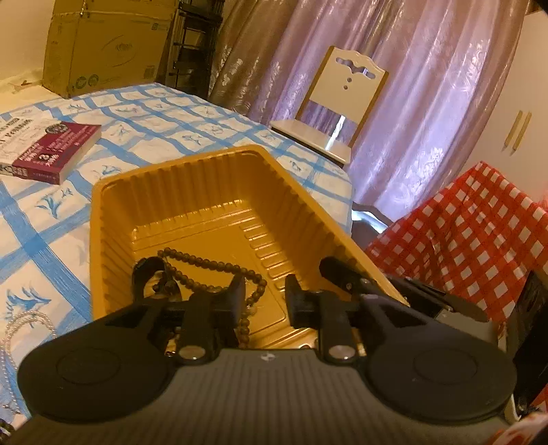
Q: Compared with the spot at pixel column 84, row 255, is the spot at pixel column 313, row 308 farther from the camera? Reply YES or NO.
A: NO
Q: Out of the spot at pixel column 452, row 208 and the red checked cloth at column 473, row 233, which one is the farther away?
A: spot at pixel column 452, row 208
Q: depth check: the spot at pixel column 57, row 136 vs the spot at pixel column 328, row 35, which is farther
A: spot at pixel column 328, row 35
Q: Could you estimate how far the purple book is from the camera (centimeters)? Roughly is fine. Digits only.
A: 29
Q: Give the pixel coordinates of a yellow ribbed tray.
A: column 192, row 205
